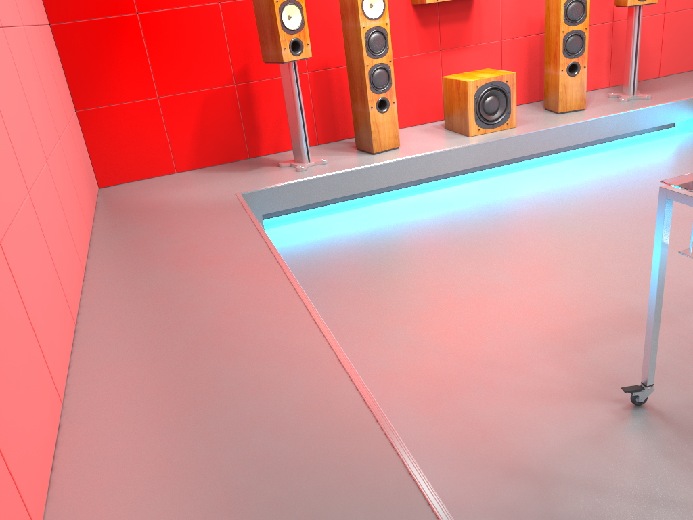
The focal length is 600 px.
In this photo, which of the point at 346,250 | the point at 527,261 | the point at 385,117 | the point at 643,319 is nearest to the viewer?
the point at 643,319

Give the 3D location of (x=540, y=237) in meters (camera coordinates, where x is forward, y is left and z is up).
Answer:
(2.96, -0.96, 0.11)

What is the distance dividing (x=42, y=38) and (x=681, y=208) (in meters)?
3.39

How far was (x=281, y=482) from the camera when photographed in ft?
4.36

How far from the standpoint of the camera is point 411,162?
3685 millimetres

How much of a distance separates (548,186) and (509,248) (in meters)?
0.94

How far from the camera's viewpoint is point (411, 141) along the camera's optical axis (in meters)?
4.03

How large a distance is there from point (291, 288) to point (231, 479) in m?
0.94

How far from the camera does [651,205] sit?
3.17m

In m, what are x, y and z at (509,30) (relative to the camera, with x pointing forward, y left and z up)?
(4.44, -1.21, 1.70)

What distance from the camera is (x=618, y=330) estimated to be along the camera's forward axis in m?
2.15

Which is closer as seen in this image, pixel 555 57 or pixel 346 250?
pixel 346 250

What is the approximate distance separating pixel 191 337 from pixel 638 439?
1372mm

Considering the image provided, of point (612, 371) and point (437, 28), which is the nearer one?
point (612, 371)

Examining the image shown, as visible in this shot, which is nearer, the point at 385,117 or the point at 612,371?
the point at 612,371

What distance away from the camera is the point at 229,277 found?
2368 mm

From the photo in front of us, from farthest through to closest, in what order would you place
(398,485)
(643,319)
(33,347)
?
(643,319), (33,347), (398,485)

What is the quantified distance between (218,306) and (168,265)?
1.72 ft

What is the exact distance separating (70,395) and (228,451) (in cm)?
60

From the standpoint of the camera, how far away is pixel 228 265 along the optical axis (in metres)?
2.49

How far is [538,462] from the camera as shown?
1626 mm

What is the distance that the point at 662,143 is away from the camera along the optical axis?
4.16 meters

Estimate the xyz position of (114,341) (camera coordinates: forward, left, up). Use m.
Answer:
(2.01, 0.78, -0.27)
